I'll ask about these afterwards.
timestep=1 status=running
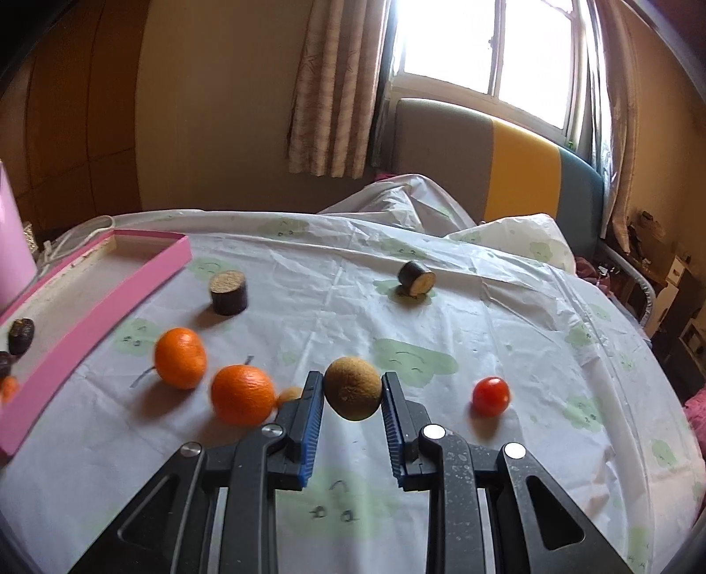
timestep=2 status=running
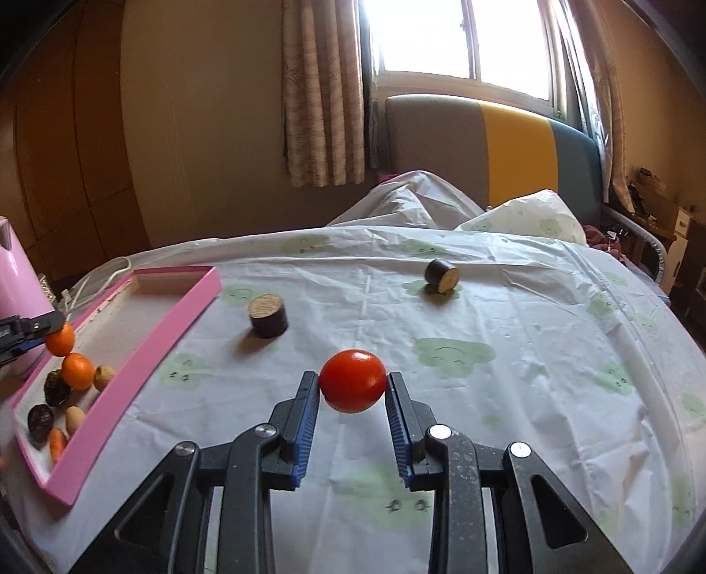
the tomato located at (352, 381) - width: 3.0 cm.
